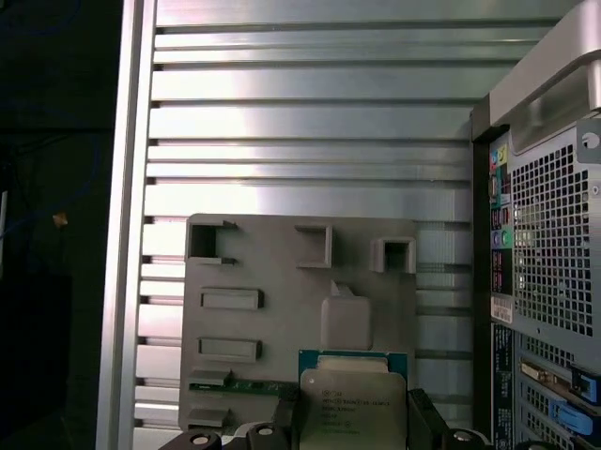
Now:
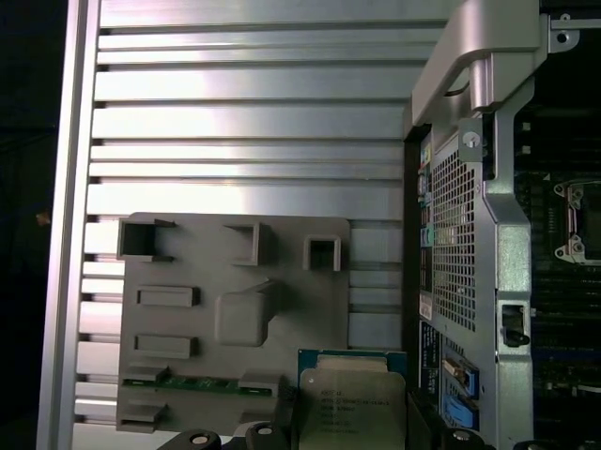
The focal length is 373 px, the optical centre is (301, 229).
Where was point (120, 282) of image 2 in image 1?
[180, 285]
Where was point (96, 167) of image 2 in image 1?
[153, 167]
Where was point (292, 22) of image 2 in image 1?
[353, 21]
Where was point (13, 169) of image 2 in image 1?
[30, 169]
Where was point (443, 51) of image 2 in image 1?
[550, 49]
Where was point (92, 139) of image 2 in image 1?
[149, 139]
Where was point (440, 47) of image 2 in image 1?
[542, 46]
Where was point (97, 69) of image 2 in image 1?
[153, 69]
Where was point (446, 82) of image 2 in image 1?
[554, 81]
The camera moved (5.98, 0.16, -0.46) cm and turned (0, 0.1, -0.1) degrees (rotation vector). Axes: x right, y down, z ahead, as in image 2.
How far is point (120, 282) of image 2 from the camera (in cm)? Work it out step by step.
Same point in image 1: (180, 285)
Lens distortion: small
Without the rotation = (180, 285) rotated by (0, -0.1, 0.1) degrees = (179, 285)
Shift in x = 179 - 120 = 59 px
Pixels from centre = 179 - 301 = -122 px
Depth = (focal length · move right - pixels from centre · move ahead) / shift = (373 · 5.98 - (-122) · (-0.46)) / 59 = (2230.54 - 56.12) / 59 = 2174.42 / 59 = 36.9 cm
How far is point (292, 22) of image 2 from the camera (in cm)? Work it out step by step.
Same point in image 1: (353, 21)
Lens distortion: small
Without the rotation = (353, 21) rotated by (0, -0.1, 0.1) degrees = (353, 21)
Shift in x = 353 - 292 = 61 px
Pixels from centre = 353 - 301 = 52 px
Depth = (focal length · move right - pixels from centre · move ahead) / shift = (373 · 5.98 - 52 · (-0.46)) / 61 = (2230.54 - (-23.92)) / 61 = 2254.46 / 61 = 37.0 cm
